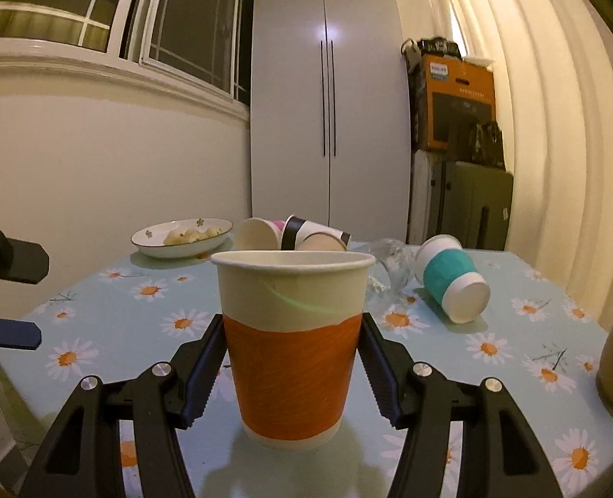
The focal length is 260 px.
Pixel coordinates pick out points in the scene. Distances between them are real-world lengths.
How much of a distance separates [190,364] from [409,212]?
1.658 meters

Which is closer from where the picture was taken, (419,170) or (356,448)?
(356,448)

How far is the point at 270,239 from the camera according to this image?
0.363 m

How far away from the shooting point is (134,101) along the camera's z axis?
621mm

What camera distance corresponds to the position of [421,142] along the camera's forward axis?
1.312m

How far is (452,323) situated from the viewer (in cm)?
24.1

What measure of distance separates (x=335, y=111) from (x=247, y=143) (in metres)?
0.611

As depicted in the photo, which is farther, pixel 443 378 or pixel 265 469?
pixel 265 469

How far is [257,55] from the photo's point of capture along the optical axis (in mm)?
1375

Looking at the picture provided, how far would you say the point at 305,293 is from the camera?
0.080 meters

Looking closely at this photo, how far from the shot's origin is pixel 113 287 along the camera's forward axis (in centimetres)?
29.9

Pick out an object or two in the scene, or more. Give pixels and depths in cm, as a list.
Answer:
- orange cup (293, 355): 8.4 cm

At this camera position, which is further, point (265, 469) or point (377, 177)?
point (377, 177)

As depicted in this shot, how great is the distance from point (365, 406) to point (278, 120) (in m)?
1.652

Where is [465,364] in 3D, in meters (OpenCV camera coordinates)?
(0.140, 0.098, 0.180)

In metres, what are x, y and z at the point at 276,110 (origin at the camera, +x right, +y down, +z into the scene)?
(-0.176, -0.885, 1.487)

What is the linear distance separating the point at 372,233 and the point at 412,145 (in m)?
0.625

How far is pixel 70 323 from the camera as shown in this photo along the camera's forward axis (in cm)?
20.2
